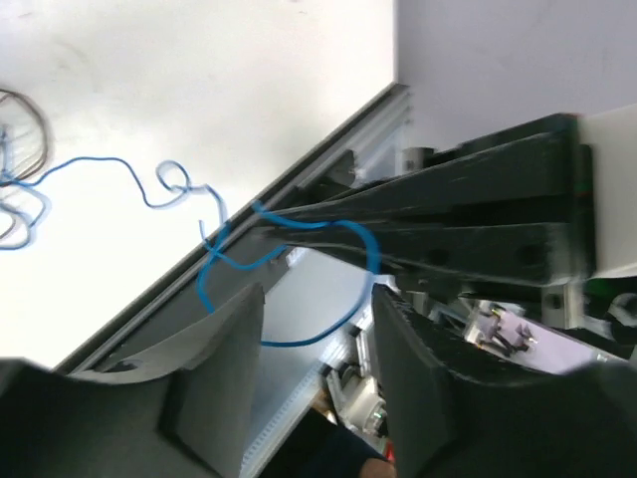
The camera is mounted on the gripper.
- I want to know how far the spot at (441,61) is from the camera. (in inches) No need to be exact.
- 27 in
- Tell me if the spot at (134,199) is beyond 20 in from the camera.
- no
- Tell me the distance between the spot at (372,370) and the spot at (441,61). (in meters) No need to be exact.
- 0.85 m
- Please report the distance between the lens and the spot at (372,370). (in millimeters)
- 1164 mm
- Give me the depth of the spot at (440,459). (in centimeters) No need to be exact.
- 7 cm
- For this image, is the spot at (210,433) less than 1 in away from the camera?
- no
